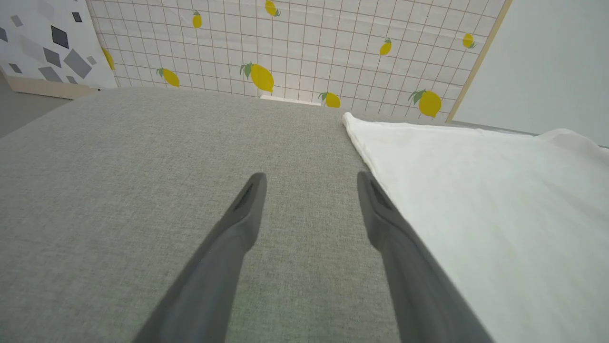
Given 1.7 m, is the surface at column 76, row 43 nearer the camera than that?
yes
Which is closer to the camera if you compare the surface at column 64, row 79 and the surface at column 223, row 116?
the surface at column 223, row 116
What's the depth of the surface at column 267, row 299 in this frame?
0.130 m
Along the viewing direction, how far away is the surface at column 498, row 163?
0.257 m
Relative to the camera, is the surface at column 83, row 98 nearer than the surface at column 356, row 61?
yes
